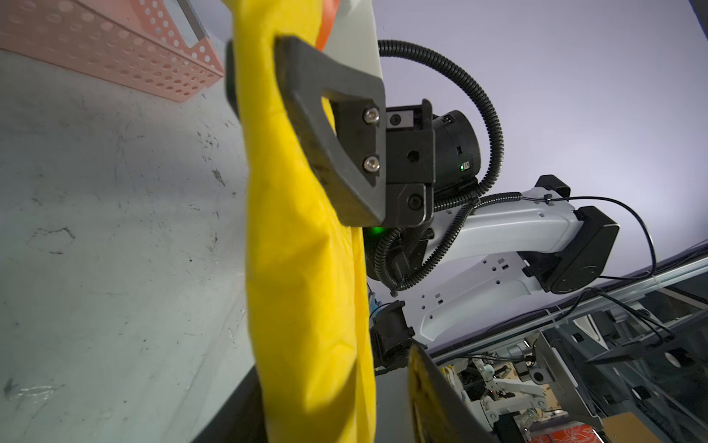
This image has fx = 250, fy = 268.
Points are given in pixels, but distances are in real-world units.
| the spot at (539, 376)–the spot at (508, 238) distance | 77 centimetres |
| distance from camera to the spot at (508, 238) | 27 centimetres |
| depth reading for the spot at (484, 409) | 114 centimetres |
| the spot at (373, 108) distance from the spot at (523, 388) | 144 centimetres |
